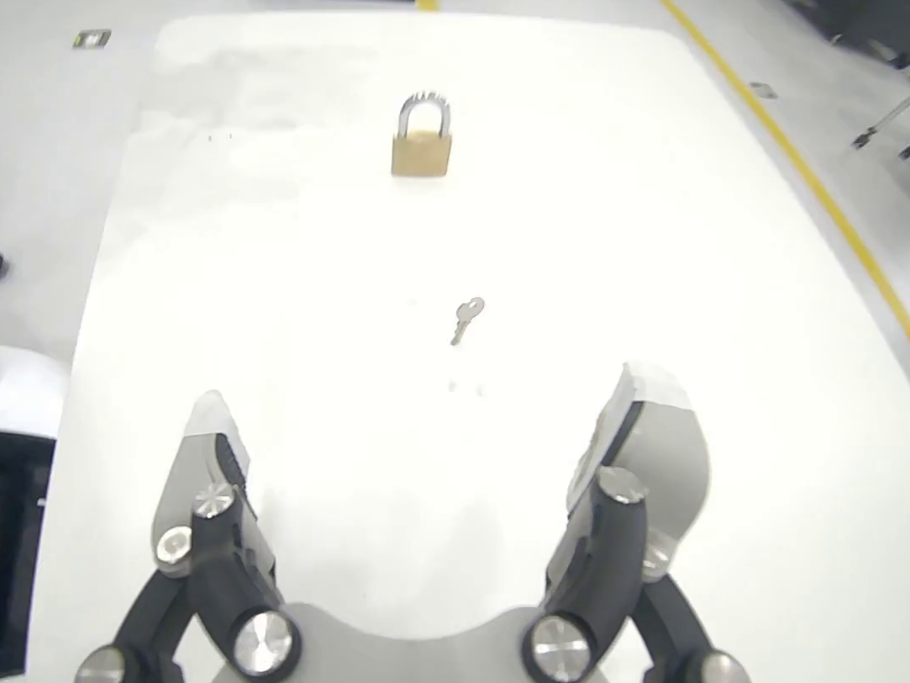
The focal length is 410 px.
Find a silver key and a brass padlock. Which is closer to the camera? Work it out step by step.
Silver key: pixel (473, 307), depth ≈ 24.7 cm
Brass padlock: pixel (421, 152), depth ≈ 30.5 cm
Comparison: 24.7 < 30.5
Closer: silver key
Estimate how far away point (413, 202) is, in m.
0.307
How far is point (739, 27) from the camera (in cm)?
222.8
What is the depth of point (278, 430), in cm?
22.3
